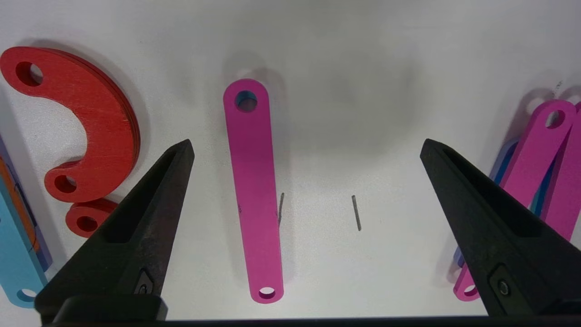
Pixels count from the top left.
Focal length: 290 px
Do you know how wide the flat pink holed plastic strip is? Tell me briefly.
Edge to edge, the flat pink holed plastic strip spans 0.8 inches.

